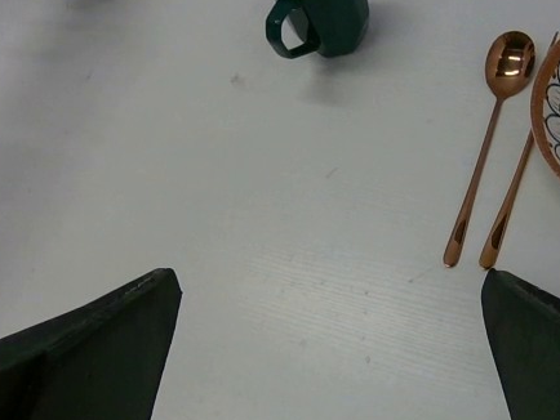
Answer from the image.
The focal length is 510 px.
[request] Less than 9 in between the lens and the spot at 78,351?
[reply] Yep
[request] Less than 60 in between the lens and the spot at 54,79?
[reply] Yep
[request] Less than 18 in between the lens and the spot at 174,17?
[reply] Nope
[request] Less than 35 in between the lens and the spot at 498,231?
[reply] Yep
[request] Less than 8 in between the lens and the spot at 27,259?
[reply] Nope
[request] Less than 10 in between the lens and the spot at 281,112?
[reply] Nope
